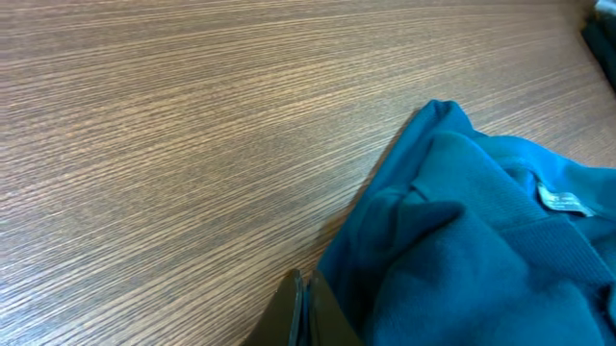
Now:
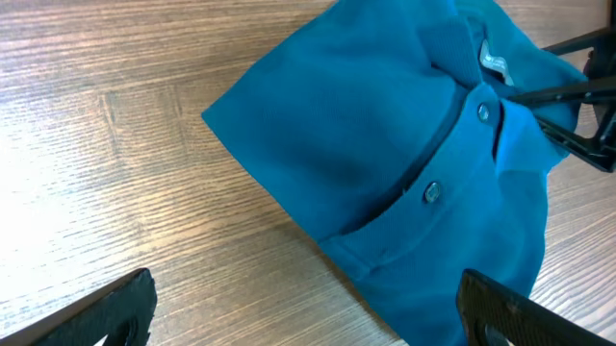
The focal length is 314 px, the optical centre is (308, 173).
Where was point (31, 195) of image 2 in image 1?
out of view
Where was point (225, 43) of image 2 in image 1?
[245, 299]
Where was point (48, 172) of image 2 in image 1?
out of view
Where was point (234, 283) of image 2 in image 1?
out of view
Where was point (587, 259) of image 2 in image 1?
out of view
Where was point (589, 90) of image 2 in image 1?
moved
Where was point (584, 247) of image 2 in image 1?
out of view
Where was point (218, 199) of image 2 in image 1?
out of view
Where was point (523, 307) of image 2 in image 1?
on the gripper
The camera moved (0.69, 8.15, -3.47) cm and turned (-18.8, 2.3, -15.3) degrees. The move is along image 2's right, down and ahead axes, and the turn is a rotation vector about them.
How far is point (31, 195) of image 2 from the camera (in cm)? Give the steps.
Match in image 1: out of view, so can't triangulate
Depth by eye ≈ 15.9 cm
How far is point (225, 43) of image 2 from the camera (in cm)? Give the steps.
Match in image 1: (245, 299)
Lens distortion: small
With the camera's turn undone = (245, 299) rotated by (18.8, -2.3, 15.3) degrees = (220, 171)
Disparity in y = 171 - 43 = 128 px
Pixels from centre = 171 - 173 = -2 px
Depth = (focal length · move down - pixels from centre · move ahead) / disparity = (314 · 8.15 - (-2) · (-3.47)) / 128 = (2559.1 - 6.94) / 128 = 2552.16 / 128 = 19.9 cm
